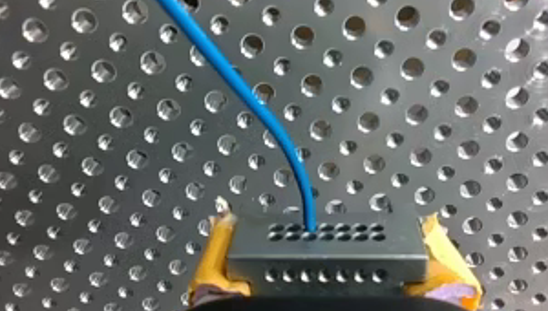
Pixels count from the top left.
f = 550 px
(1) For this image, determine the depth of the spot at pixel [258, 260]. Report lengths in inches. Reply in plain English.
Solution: The estimated depth of the spot at pixel [258, 260] from the camera is 4.4 in.
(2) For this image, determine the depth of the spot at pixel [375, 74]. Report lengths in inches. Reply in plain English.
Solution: The estimated depth of the spot at pixel [375, 74] from the camera is 8.5 in.
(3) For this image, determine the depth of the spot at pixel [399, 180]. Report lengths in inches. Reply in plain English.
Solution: The estimated depth of the spot at pixel [399, 180] from the camera is 9.6 in.
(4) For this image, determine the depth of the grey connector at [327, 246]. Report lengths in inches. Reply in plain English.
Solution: The estimated depth of the grey connector at [327, 246] from the camera is 4.4 in.
